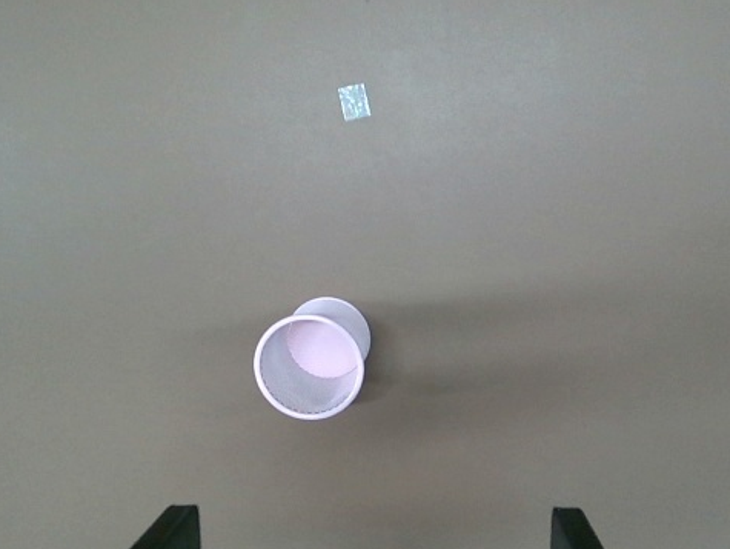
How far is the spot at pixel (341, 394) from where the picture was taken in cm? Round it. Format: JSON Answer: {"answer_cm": 51}
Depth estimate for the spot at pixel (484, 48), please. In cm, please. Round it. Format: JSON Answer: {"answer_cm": 53}
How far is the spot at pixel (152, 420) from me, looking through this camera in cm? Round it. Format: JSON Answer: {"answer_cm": 62}
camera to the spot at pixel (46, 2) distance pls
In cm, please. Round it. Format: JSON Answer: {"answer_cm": 56}
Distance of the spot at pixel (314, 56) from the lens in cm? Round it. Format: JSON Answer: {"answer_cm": 54}
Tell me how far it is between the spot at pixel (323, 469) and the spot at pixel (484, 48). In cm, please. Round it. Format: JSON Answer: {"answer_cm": 44}
